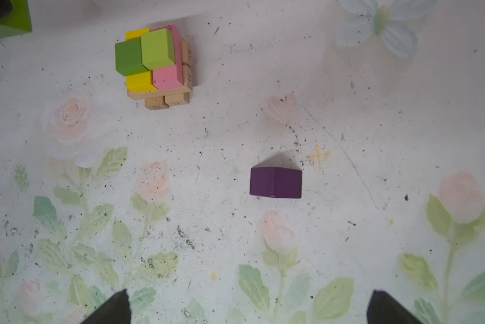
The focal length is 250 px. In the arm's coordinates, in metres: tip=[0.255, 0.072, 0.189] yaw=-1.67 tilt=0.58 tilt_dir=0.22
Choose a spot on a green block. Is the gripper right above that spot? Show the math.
Green block: pixel (157, 41)
Spot straight below the gripper: (280, 227)
Offset right in the image ≈ -0.115 m
Offset up in the image ≈ 0.180 m
Image right, in the arm's axes = (cos(yaw), sin(yaw)) = (cos(-1.67), sin(-1.67)) = (-0.099, -0.995)
Image up, in the arm's axes = (-sin(yaw), cos(yaw)) = (0.995, -0.099)
Move = offset right · image right + offset up · image up = -0.115 · (-0.099, -0.995) + 0.180 · (0.995, -0.099) = (0.190, 0.097) m
Goal = tip + move = (0.255, 0.072) + (0.190, 0.097) = (0.445, 0.169) m
Distance to move = √(0.190² + 0.097²) = 0.213 m
Lined up (within 0.02 m)? 0.213 ≥ 0.02, so no
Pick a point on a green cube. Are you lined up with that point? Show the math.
Green cube: pixel (128, 49)
Spot straight below the gripper: (280, 227)
Offset right in the image ≈ -0.149 m
Offset up in the image ≈ 0.176 m
Image right, in the arm's axes = (cos(yaw), sin(yaw)) = (cos(-1.67), sin(-1.67)) = (-0.099, -0.995)
Image up, in the arm's axes = (-sin(yaw), cos(yaw)) = (0.995, -0.099)
Move = offset right · image right + offset up · image up = -0.149 · (-0.099, -0.995) + 0.176 · (0.995, -0.099) = (0.190, 0.131) m
Goal = tip + move = (0.255, 0.072) + (0.190, 0.131) = (0.445, 0.203) m
Distance to move = √(0.190² + 0.131²) = 0.231 m
Lined up (within 0.02 m)? 0.231 ≥ 0.02, so no
